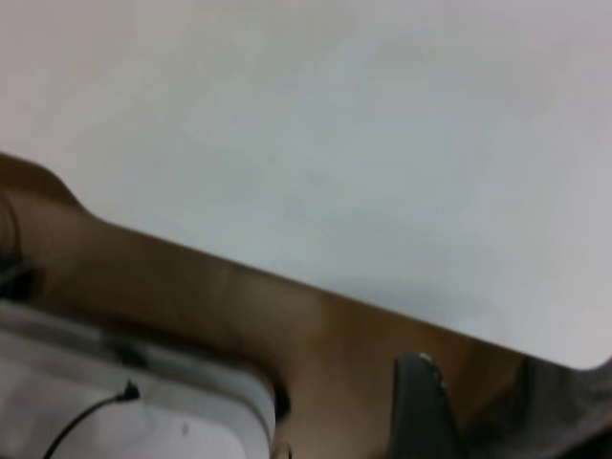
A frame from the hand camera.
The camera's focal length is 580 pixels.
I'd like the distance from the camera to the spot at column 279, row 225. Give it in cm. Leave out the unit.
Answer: 43.8
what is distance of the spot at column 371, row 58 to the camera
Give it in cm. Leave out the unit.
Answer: 44.1
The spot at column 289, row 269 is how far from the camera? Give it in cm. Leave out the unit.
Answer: 43.7
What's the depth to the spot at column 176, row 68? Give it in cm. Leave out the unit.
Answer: 43.8
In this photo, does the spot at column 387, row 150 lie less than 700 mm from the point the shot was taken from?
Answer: Yep
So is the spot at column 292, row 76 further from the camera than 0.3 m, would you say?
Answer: Yep
